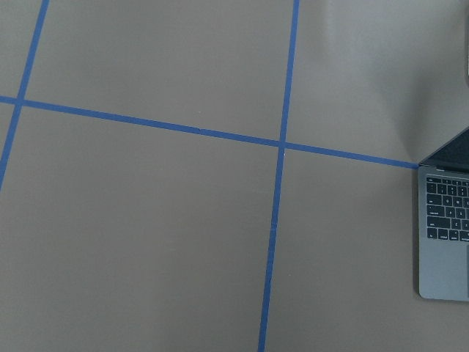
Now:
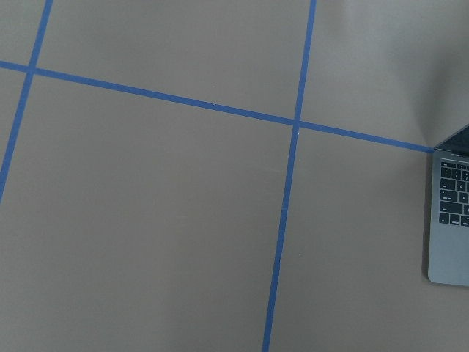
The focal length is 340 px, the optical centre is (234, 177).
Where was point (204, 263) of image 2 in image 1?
[195, 288]
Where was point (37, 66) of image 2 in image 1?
[25, 98]
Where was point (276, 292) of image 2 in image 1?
[268, 315]
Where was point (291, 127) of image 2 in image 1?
[276, 148]
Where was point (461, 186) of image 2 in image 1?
[447, 201]
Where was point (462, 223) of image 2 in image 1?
[451, 237]
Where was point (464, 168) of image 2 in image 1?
[450, 182]
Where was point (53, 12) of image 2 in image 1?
[41, 45]
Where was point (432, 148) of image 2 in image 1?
[417, 164]
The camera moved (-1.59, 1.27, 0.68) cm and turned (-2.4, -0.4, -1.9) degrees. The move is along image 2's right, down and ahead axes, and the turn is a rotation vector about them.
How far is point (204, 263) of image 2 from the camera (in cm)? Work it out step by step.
In image 1: (195, 288)
Lens distortion: small
Without the rotation = (195, 288) rotated by (2.4, 0.4, 1.9) degrees = (195, 271)
Disparity in x = 195 - 204 = -9 px, too small to triangulate
Estimated depth: about 49.6 cm
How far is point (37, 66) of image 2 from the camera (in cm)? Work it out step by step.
In image 1: (25, 98)
Lens distortion: small
Without the rotation = (25, 98) rotated by (2.4, 0.4, 1.9) degrees = (29, 76)
Disparity in y = 76 - 66 = 10 px
Pixels from centre = 76 - 177 = -101 px
Depth = (focal length * move down - pixels from centre * move ahead) / disparity = (340 * 1.27 - (-101) * 0.68) / 10 = (431.8 - (-68.68)) / 10 = 500.48 / 10 = 50.0 cm
